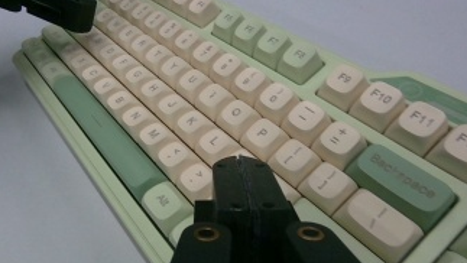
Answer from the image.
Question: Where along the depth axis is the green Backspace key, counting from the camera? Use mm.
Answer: 119 mm

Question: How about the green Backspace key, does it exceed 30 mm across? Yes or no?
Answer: No

